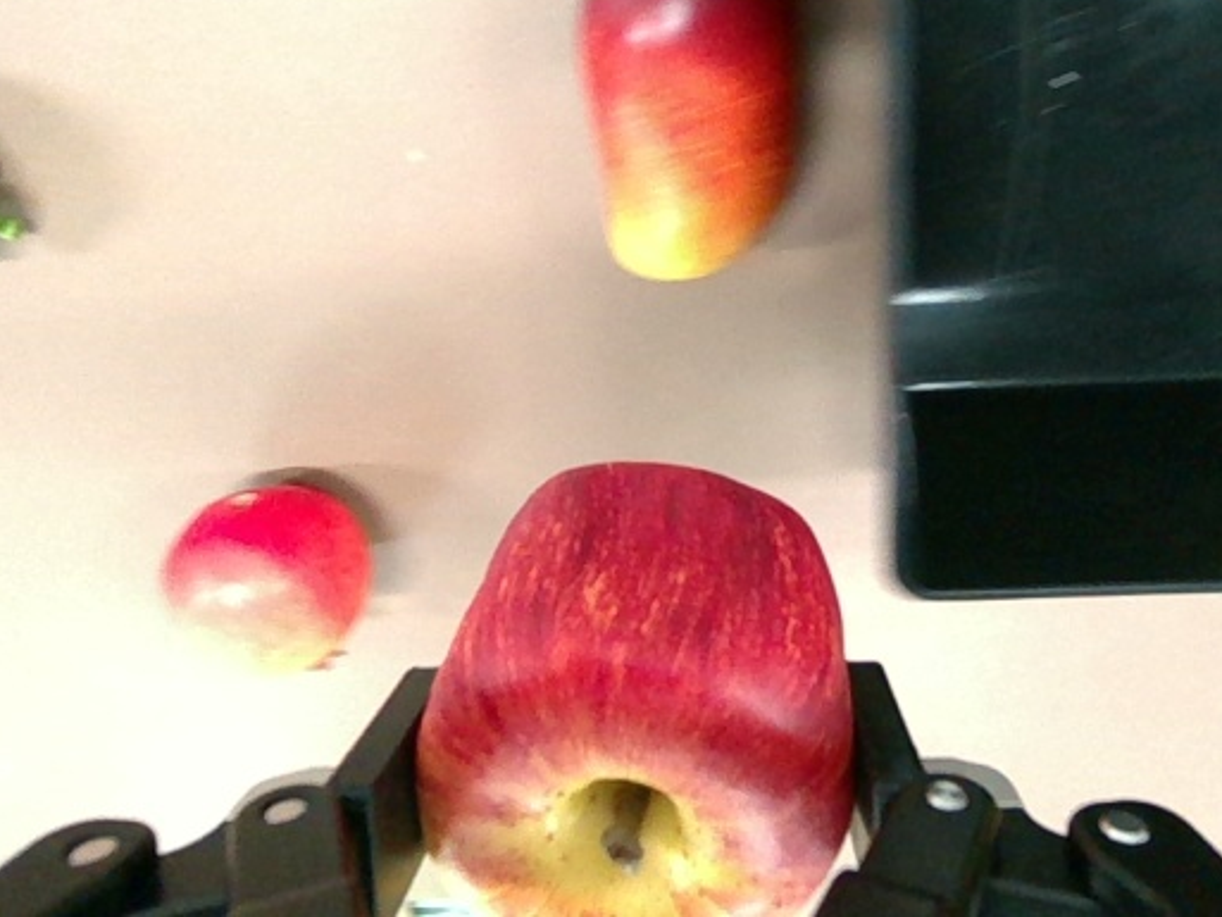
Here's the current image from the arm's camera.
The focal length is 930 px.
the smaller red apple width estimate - 7.7 centimeters
